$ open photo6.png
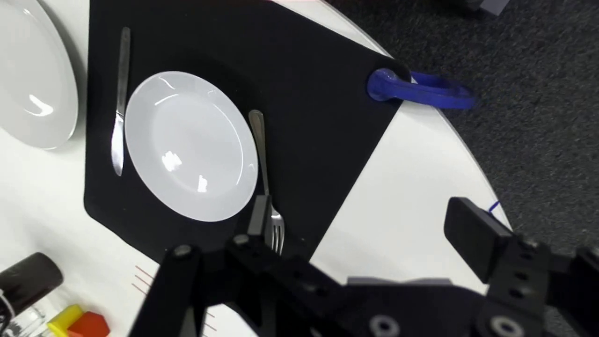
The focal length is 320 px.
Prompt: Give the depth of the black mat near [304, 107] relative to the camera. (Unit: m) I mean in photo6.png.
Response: 0.34 m

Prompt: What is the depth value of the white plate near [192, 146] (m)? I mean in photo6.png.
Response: 0.41 m

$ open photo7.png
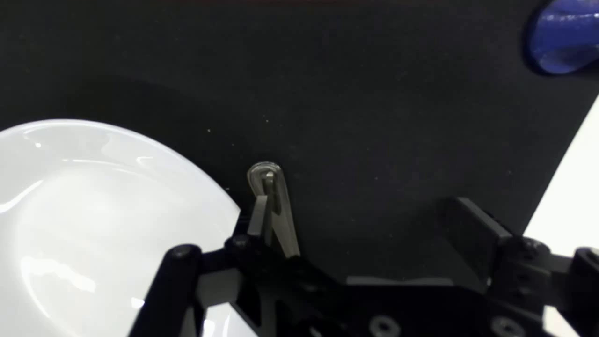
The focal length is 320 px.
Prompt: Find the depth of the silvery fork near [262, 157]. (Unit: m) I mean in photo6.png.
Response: 0.37 m

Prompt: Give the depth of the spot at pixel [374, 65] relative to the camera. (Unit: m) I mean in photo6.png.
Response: 0.30 m

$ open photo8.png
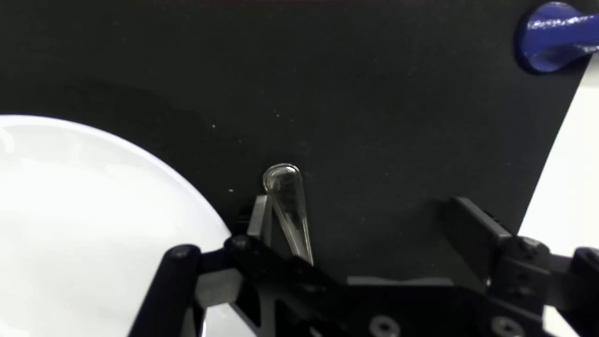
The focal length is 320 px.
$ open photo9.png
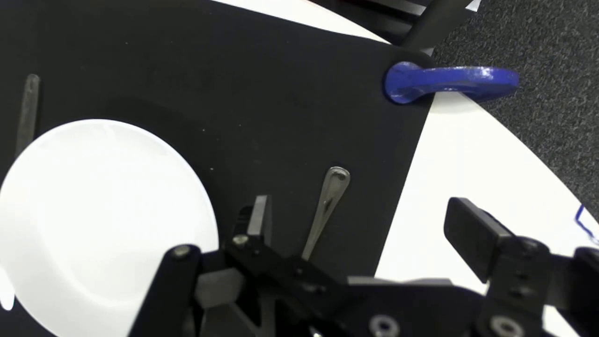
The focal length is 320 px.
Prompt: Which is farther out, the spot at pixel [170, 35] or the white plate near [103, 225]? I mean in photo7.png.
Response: The white plate near [103, 225]

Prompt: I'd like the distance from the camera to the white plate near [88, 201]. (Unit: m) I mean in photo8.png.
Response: 0.15 m

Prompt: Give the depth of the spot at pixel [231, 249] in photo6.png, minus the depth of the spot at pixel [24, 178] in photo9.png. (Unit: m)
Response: -0.15 m

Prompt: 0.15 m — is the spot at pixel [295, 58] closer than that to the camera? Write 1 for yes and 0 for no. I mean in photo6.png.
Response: 0

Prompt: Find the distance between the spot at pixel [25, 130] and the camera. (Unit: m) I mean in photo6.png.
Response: 0.50 m

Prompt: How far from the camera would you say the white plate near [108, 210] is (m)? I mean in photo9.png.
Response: 0.27 m

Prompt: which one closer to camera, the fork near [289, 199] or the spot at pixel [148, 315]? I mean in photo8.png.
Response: The spot at pixel [148, 315]

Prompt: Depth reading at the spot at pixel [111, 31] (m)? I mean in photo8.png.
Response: 0.14 m

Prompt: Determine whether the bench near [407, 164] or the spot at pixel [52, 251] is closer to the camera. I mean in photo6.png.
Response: The bench near [407, 164]

